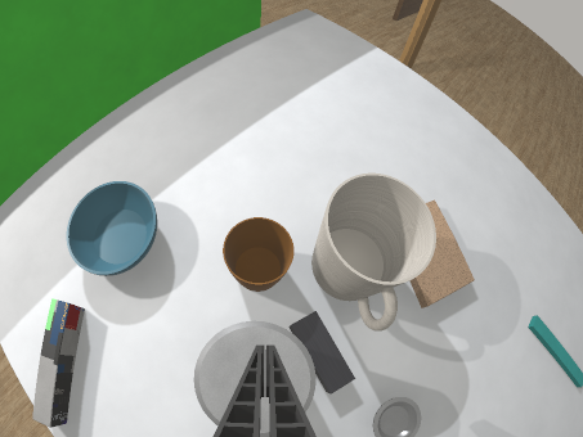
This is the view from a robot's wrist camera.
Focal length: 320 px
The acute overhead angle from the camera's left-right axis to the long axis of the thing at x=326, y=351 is 60°.
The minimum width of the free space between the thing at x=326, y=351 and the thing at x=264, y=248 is 38 millimeters.
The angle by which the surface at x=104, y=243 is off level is 0°.
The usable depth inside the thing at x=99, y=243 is 29 millimeters.
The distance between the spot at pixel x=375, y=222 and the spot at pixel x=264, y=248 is 113 millimeters.
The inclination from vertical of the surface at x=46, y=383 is 89°.
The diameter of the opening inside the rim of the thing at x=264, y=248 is 56 millimeters.
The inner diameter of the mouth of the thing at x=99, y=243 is 96 millimeters.
